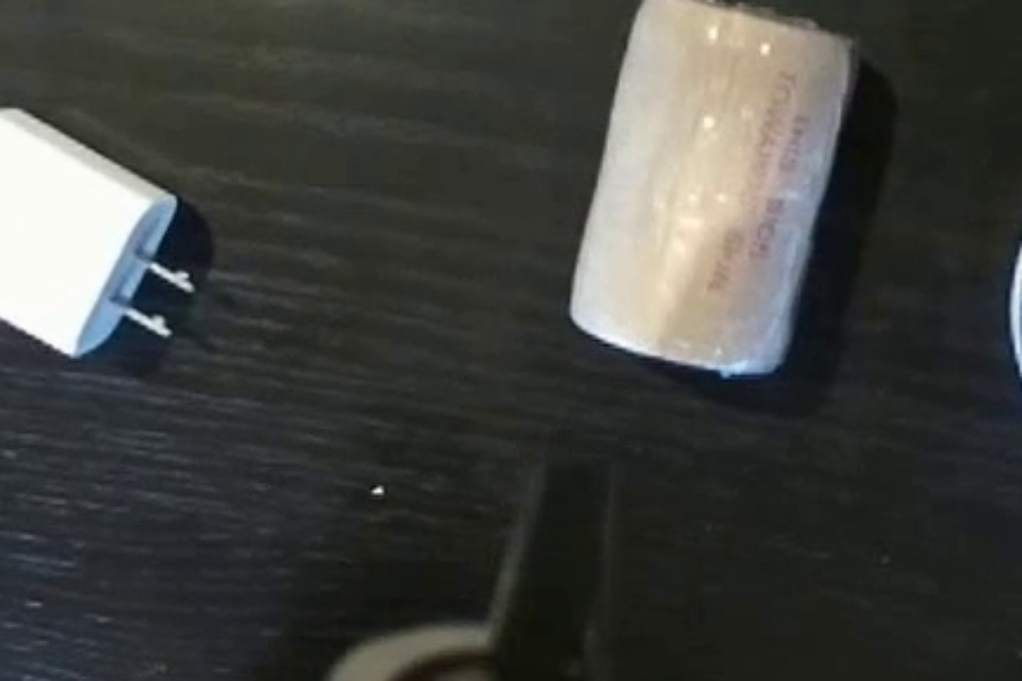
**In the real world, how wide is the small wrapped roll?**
~4.9 cm.

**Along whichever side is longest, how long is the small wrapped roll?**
~7.7 cm.

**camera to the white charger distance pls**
~39.7 cm.

